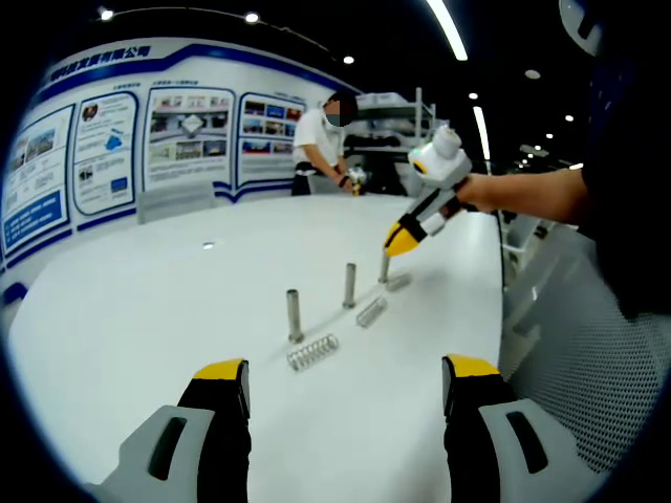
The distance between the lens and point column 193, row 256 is 40.8 centimeters.
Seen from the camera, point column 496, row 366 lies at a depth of 18.0 centimeters.
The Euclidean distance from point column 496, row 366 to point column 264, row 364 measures 24.6 centimeters.
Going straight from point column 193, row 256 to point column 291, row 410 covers 40.7 centimeters.
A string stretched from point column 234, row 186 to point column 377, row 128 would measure 232.1 centimeters.
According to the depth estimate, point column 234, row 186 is 211.8 centimeters from the camera.
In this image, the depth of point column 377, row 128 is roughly 303.2 centimeters.
